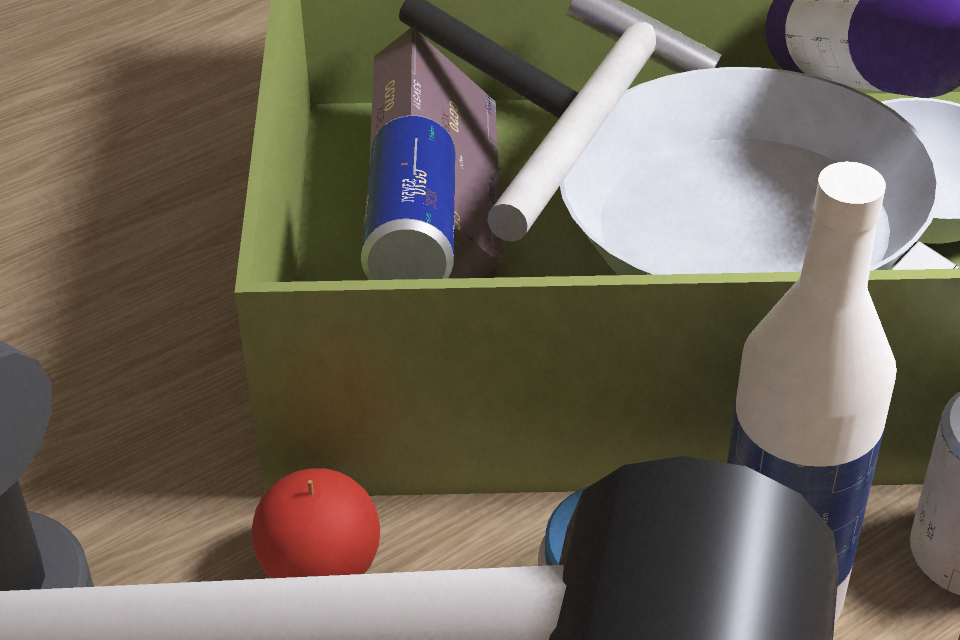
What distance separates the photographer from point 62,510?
1.03 m

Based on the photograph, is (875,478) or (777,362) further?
(875,478)

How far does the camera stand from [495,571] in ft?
1.46

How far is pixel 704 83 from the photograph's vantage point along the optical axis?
46.14 inches

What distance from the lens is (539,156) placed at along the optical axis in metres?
1.03

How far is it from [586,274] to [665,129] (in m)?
0.11

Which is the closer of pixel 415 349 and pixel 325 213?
pixel 415 349

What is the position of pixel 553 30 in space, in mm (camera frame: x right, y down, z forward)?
(55, -216, 1271)

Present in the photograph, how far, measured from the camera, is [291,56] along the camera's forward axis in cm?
117.3

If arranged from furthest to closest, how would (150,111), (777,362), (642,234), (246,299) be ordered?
(150,111), (642,234), (246,299), (777,362)

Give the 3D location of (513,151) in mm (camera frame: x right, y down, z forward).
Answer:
(25, -125, 1269)

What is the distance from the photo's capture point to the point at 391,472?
101.9 centimetres

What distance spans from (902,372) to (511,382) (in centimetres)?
22.2

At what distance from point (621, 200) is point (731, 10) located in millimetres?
218

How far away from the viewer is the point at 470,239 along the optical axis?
112.5cm

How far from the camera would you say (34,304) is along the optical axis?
1.16 metres

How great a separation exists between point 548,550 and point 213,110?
23.19 inches
